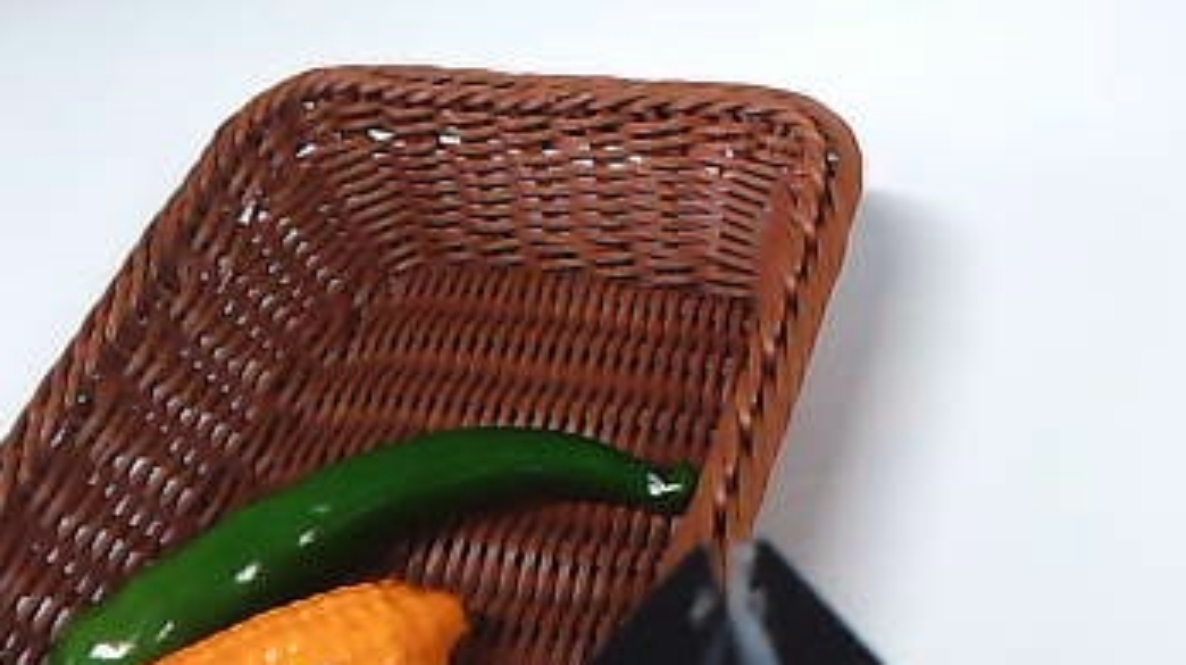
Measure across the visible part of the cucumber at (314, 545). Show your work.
Actual span ≈ 13.6 cm
Edge pixels: (70, 621), (620, 451)
Span in pixels = √((620 − 70)² + (621 − 451)²) = 576 px
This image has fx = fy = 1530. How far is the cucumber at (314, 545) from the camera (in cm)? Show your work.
Depth = focal length × actual span / span in pixels = 1530 × 13.6 / 576 = 36.1 cm
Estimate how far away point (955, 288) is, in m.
0.450
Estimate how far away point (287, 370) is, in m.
0.446
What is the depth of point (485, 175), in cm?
45.3
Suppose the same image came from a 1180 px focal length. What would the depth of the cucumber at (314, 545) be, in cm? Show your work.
Depth = focal length × actual span / span in pixels = 1180 × 13.6 / 576 = 27.9 cm
